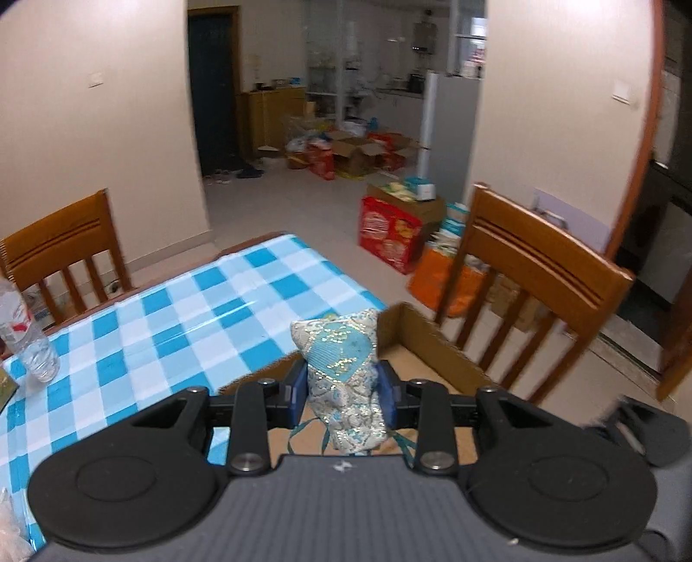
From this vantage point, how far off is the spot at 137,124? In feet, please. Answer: 4
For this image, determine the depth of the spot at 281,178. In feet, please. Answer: 10
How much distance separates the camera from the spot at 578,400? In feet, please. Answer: 4
